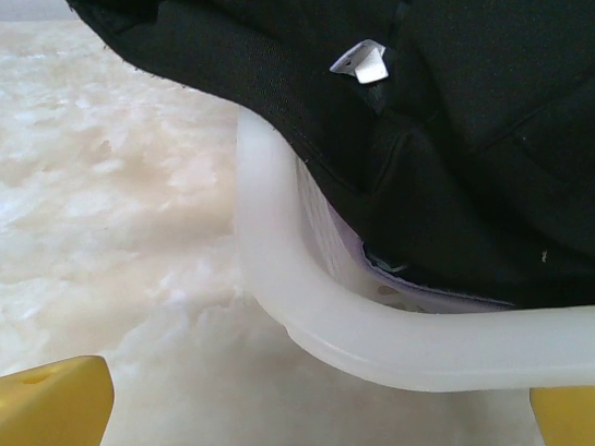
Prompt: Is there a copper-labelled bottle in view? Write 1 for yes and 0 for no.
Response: 0

Prompt: Give the pixel coordinates of the basket.
Response: (408, 348)

